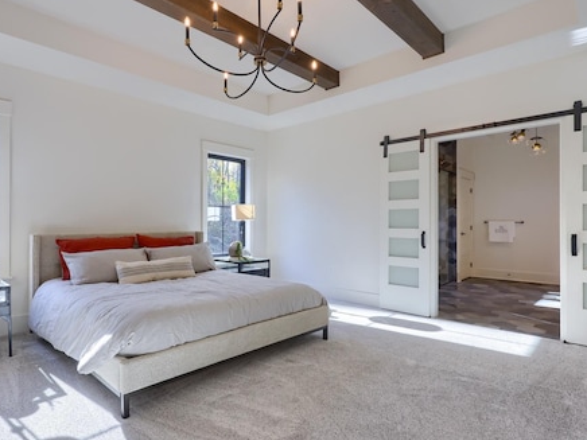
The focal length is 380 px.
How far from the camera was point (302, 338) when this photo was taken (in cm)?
374

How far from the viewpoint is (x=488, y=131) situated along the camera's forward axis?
4.40m

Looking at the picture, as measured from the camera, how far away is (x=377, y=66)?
4.47 metres

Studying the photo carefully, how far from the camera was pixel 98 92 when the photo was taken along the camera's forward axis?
4.14 m

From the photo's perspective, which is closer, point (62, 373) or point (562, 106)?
point (62, 373)

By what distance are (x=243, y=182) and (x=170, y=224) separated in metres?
1.62

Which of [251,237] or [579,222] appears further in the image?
[251,237]

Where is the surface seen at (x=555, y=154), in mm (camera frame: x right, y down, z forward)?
(4637, -1184, 7409)

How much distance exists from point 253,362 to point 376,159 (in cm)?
323

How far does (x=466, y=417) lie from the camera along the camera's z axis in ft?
7.78

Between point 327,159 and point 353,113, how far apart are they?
0.73 metres

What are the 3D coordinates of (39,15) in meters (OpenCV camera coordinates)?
(-2.25, -1.81, 3.09)

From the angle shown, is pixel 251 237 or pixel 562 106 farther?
pixel 251 237

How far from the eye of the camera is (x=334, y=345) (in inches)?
141

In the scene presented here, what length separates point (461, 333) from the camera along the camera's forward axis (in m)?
4.13

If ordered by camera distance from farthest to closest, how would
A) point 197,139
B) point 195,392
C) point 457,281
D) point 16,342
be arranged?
point 457,281 → point 197,139 → point 16,342 → point 195,392

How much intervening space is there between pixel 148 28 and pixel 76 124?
1.37m

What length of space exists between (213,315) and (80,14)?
2.88 meters

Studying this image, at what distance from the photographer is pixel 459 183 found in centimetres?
772

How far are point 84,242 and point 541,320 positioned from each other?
519cm

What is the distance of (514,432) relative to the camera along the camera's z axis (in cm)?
223

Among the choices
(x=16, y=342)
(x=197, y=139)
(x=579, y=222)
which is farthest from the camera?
(x=197, y=139)

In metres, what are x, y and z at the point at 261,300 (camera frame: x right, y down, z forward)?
(-0.28, 0.67, 3.11)
